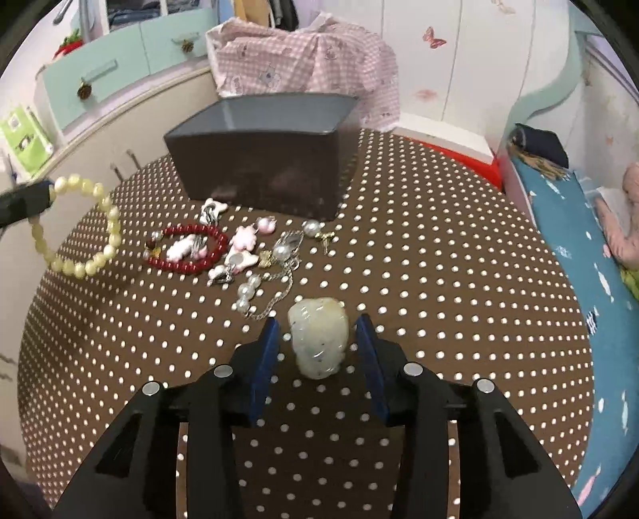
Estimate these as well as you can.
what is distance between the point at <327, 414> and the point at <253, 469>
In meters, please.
0.05 m
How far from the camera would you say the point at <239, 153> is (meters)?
0.15 m
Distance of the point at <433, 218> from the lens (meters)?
0.18 m
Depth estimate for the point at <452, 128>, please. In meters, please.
1.04 m
